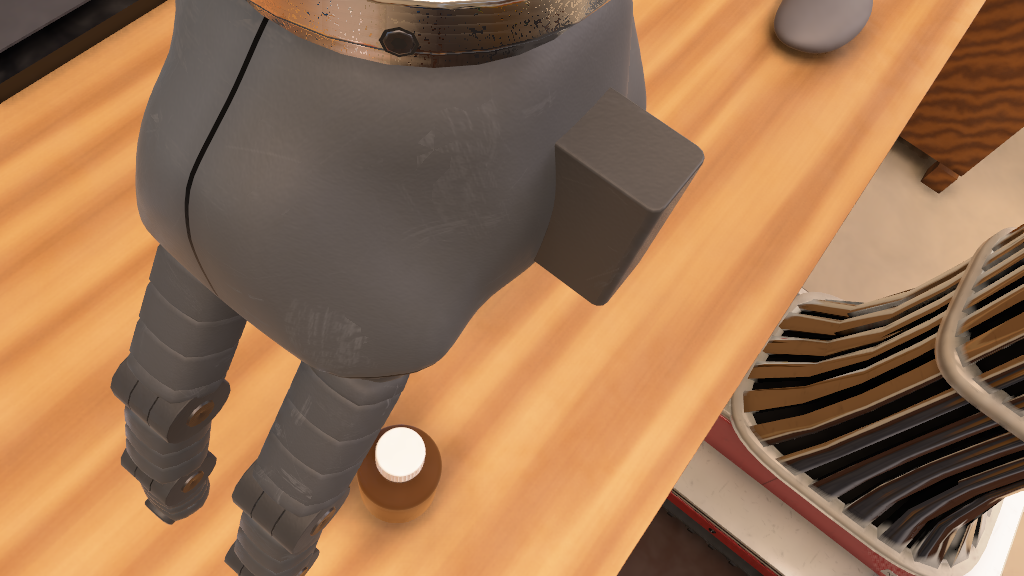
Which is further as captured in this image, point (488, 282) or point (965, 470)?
point (965, 470)

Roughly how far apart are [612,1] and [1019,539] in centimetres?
162.5

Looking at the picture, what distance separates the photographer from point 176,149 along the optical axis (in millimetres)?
90

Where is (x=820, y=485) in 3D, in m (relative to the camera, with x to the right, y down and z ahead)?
(0.438, 0.280, 1.014)

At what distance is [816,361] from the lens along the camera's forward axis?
1062mm

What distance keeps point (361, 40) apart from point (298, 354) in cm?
5.4

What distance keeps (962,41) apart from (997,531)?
0.940m

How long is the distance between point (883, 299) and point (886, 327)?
9.6 cm

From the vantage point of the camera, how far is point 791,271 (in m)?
0.572

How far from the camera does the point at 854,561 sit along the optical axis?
1.119 metres

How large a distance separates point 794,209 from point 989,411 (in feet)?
1.225

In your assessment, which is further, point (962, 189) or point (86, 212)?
point (962, 189)

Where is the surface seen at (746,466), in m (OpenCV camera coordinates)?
(0.374, 0.285, 1.140)

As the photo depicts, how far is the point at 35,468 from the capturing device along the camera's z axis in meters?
0.426

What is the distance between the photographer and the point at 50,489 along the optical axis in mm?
423

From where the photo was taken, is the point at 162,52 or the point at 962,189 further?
the point at 962,189

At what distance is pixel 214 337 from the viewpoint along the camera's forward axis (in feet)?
0.469

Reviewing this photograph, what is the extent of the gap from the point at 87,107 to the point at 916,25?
76.5 centimetres

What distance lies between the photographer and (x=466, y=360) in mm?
497

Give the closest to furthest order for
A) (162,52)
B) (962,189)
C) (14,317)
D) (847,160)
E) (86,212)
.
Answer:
1. (14,317)
2. (86,212)
3. (162,52)
4. (847,160)
5. (962,189)

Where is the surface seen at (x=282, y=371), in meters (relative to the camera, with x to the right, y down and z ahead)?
(-0.152, 0.055, 0.474)

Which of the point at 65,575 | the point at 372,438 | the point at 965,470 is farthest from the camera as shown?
the point at 965,470

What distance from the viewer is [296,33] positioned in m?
0.081
